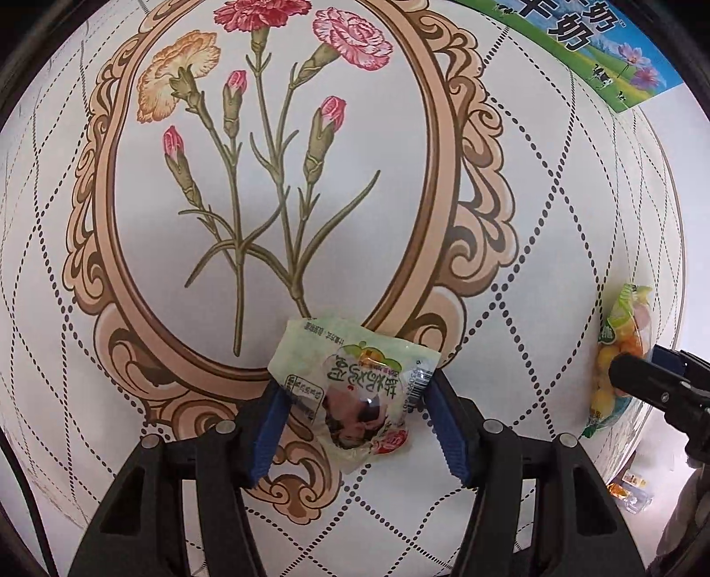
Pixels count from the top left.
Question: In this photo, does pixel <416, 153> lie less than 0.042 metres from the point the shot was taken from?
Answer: No

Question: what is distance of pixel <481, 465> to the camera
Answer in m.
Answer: Around 0.061 metres

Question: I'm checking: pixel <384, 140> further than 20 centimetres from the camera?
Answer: No

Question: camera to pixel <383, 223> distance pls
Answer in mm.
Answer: Around 101 millimetres

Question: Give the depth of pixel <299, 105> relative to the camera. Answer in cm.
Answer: Around 8.6 centimetres

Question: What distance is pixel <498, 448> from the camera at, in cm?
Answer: Around 6.3 centimetres

